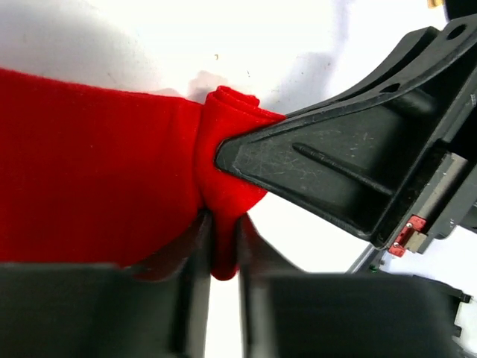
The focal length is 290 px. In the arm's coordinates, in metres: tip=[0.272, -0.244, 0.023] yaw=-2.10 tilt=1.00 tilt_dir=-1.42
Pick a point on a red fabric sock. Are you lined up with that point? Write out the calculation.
Red fabric sock: pixel (108, 171)
Spot straight below the gripper: (213, 210)
Gap right in the image: about -0.052 m
Gap up in the image: about 0.033 m
Image right, in the arm's axes = (cos(yaw), sin(yaw)) = (cos(-2.10), sin(-2.10)) = (-0.505, -0.863)
Image up, in the arm's axes = (-sin(yaw), cos(yaw)) = (0.863, -0.505)
Move = gap right * image right + gap up * image up = -0.052 * (-0.505, -0.863) + 0.033 * (0.863, -0.505) = (0.055, 0.028) m
Target = tip + move = (0.272, -0.244) + (0.055, 0.028) = (0.327, -0.216) m
Length of the move = sqrt(0.055^2 + 0.028^2) = 0.062 m
Lined up (within 0.02 m)? 0.062 >= 0.02, so no
